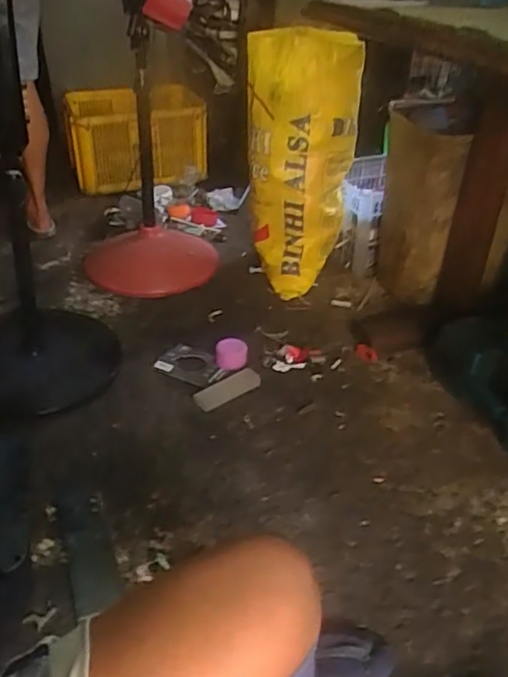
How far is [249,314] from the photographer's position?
1.572 m

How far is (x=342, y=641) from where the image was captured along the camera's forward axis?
866mm

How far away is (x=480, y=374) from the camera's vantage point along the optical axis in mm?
1222

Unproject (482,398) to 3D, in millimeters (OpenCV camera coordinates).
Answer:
(460, 120, 1223)

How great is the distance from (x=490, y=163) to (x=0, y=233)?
142.1cm

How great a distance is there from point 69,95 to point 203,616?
2.328m

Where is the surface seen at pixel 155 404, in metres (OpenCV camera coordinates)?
(-0.213, 0.142, 1.293)

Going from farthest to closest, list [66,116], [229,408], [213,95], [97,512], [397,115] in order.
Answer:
[213,95]
[66,116]
[397,115]
[229,408]
[97,512]

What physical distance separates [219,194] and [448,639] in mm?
1541

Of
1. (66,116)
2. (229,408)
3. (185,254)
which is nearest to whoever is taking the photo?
(229,408)

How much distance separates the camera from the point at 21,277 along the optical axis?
1.358m

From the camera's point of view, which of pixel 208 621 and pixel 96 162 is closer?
pixel 208 621

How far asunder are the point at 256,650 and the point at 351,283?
1.419m

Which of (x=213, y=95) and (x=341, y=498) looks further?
(x=213, y=95)

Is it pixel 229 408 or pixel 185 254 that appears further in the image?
pixel 185 254

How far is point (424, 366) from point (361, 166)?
0.708 m

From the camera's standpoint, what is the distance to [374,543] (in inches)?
41.20

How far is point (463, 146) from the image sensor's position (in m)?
1.303

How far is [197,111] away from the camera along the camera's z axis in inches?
82.01

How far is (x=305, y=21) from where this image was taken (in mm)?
1415

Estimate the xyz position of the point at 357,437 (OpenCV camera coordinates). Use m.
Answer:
(0.211, 0.200, 1.230)

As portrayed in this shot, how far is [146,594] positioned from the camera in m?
0.432

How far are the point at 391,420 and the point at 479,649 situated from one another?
0.466 m
